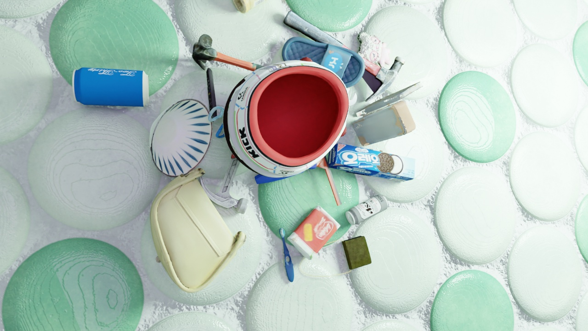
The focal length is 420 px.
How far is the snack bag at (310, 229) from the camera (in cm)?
102.7
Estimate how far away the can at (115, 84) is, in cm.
91.5
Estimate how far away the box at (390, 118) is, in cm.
102.5
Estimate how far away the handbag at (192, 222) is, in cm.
92.3
